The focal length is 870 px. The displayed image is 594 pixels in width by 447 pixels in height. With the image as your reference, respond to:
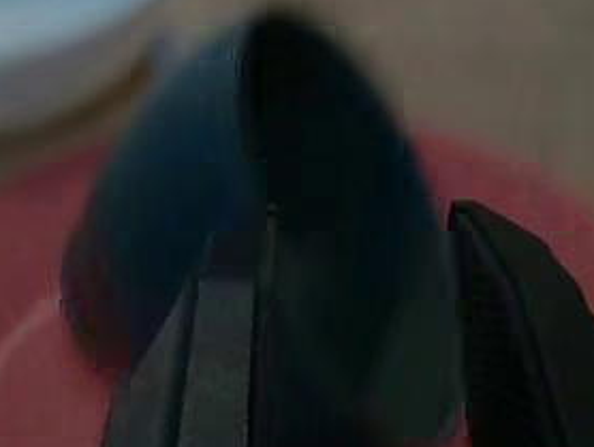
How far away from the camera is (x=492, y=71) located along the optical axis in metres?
0.328

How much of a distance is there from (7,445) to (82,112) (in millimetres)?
136

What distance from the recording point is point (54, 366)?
8.76 inches

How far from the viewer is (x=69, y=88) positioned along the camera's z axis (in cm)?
27.9

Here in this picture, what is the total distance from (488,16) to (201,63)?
22.7 cm

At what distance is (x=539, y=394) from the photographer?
0.251 feet

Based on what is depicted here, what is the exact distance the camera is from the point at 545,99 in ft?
1.025

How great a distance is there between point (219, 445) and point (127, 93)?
258 millimetres

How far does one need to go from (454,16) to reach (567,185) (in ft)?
0.375

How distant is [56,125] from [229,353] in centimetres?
24.1

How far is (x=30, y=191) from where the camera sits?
10.24 inches

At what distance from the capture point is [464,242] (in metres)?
0.103

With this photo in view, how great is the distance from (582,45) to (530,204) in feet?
0.408

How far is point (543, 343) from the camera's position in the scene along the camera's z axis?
0.081 m

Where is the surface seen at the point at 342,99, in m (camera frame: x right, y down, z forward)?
(0.010, -0.028, 0.195)

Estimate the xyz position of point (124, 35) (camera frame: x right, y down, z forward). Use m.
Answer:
(-0.056, -0.061, 0.279)

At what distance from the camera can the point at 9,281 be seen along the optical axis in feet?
0.781

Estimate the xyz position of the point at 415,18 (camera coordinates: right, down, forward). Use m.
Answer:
(0.049, -0.085, 0.360)
